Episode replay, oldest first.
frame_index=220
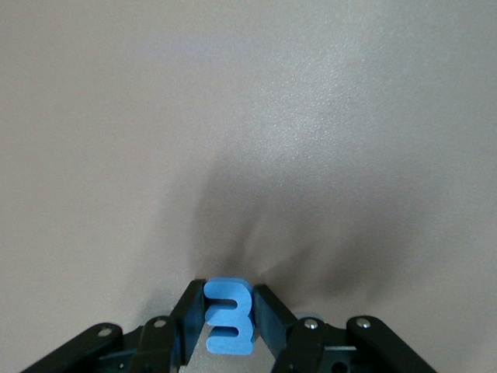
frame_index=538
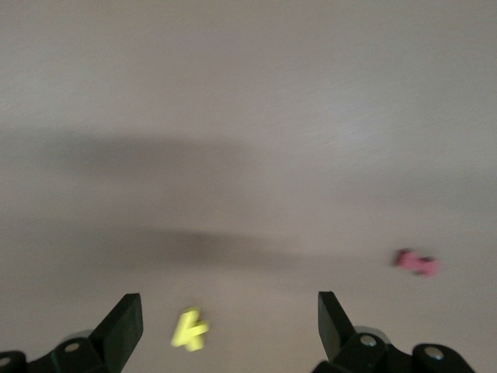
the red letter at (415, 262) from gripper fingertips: 18.5 cm.
